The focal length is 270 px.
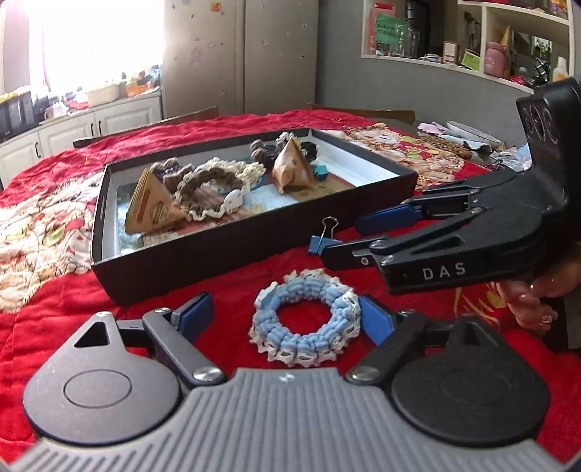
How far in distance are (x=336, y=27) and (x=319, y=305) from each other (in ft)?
5.581

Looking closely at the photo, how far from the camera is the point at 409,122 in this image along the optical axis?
3.150ft

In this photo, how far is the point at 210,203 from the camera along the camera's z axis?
272 mm

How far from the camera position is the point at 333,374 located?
60mm

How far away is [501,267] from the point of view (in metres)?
0.091

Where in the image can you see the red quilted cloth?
(41, 330)

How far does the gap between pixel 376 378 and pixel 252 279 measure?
143 millimetres

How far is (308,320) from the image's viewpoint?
162 millimetres

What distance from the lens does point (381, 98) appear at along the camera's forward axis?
1.201 meters

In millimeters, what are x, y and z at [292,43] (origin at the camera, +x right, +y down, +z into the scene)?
(28, -1101, 1310)

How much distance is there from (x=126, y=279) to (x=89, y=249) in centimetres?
10.4

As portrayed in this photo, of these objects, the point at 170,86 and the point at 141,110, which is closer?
the point at 170,86

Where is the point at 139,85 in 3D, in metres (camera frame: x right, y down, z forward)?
(-1.012, -0.993, 1.449)

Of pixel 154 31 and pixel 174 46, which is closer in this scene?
pixel 174 46

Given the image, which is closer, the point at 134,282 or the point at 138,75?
the point at 134,282

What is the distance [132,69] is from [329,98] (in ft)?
4.623

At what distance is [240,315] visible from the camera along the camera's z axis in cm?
16.7

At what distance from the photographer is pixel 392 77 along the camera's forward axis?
109.0cm
